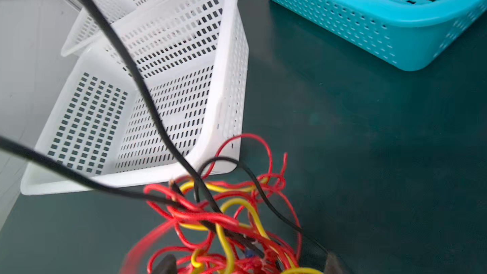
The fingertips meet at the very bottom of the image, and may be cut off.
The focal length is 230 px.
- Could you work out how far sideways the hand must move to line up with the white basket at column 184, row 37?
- left 10.7 centimetres
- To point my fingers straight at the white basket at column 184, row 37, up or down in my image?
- up
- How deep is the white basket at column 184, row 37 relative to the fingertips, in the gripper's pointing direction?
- 34.0 centimetres
